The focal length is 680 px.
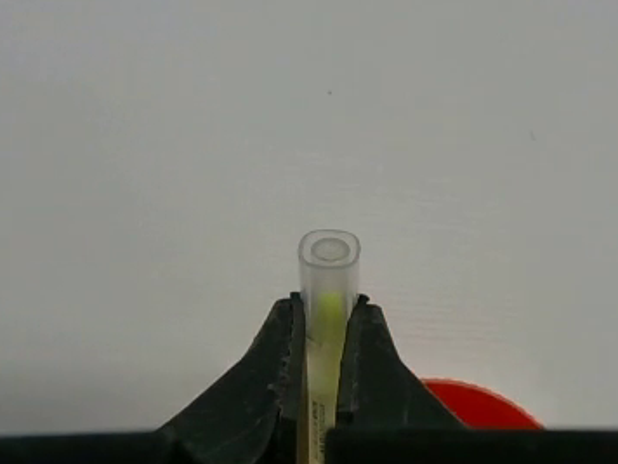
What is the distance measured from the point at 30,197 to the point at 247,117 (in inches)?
4.88

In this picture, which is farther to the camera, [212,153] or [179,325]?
[212,153]

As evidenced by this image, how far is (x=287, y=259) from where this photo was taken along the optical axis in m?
0.378

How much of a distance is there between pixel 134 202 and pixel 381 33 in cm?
18.7

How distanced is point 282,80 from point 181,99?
0.198 ft

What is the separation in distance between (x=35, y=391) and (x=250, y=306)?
11.1 centimetres

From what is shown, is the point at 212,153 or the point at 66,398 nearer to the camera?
the point at 66,398

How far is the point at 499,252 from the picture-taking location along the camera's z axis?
1.317 feet

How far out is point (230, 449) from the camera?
0.241 ft

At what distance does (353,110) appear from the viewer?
0.412 metres

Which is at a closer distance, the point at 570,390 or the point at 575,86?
the point at 570,390

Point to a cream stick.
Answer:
(328, 256)

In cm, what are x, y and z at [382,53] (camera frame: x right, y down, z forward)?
(4.7, -11.3, 42.8)

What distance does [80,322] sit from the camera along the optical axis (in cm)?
35.0

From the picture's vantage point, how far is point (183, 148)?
0.387m

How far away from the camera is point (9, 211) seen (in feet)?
1.184

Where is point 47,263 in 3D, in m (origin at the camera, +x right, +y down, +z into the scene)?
(-0.132, 0.016, 0.356)

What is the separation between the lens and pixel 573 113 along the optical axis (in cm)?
44.1
